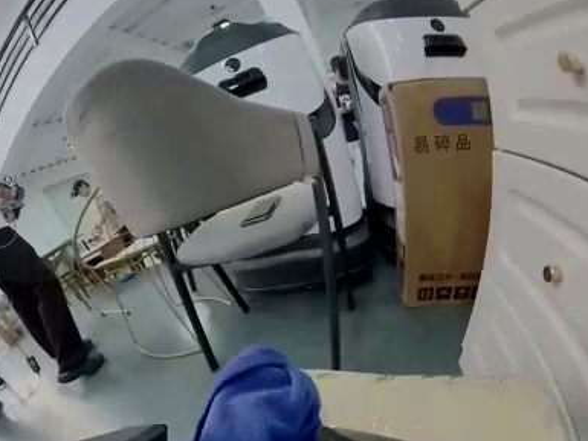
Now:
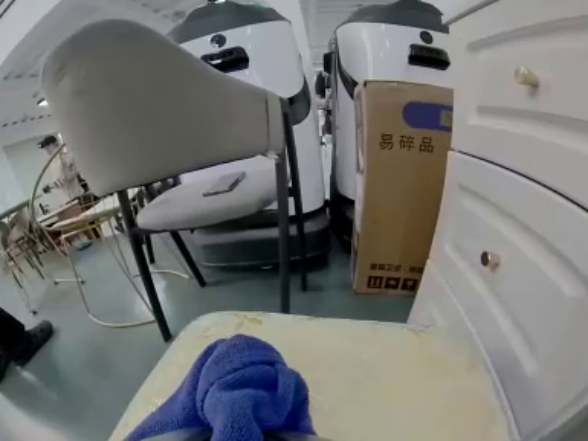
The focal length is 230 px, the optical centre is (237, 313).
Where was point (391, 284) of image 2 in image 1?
[443, 294]
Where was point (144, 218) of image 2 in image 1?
[185, 254]
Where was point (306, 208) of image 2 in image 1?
[346, 223]
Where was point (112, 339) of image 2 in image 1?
[160, 369]
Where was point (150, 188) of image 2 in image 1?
[188, 226]
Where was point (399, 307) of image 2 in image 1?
[454, 318]
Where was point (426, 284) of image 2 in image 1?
[483, 298]
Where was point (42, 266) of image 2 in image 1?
[88, 298]
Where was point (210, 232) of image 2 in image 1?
[250, 259]
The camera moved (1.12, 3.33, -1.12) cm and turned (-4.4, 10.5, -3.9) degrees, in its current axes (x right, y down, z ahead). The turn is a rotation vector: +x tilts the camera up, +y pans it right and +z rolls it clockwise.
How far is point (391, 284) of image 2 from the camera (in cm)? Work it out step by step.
Same point in image 1: (443, 294)
Lens distortion: too large to triangulate
Estimated depth: about 72.9 cm
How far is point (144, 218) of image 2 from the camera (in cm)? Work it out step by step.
Same point in image 1: (185, 254)
Lens distortion: too large to triangulate
Estimated depth: about 58.5 cm
